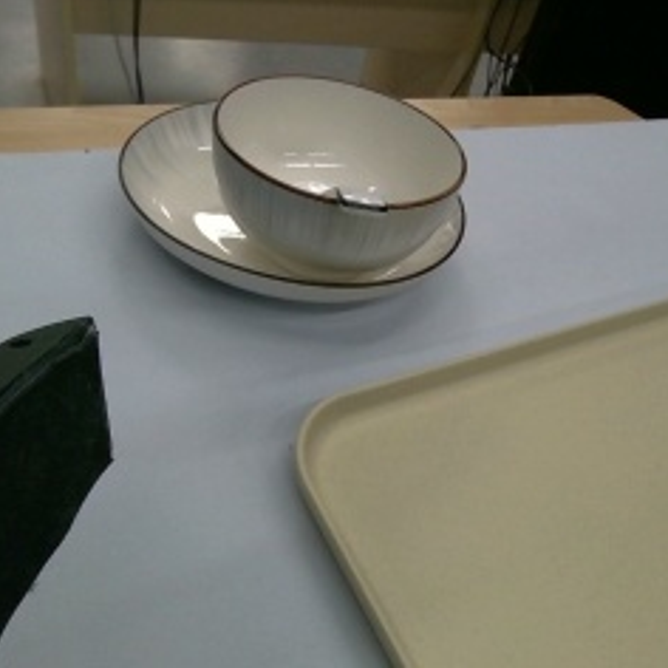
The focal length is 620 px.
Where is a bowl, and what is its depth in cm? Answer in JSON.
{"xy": [338, 165], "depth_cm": 31.9}
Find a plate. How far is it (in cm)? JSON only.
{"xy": [168, 174], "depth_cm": 32.9}
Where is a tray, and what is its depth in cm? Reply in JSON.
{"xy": [547, 539], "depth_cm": 22.5}
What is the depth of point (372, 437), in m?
0.24
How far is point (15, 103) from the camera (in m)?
1.73
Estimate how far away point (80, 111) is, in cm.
43.6
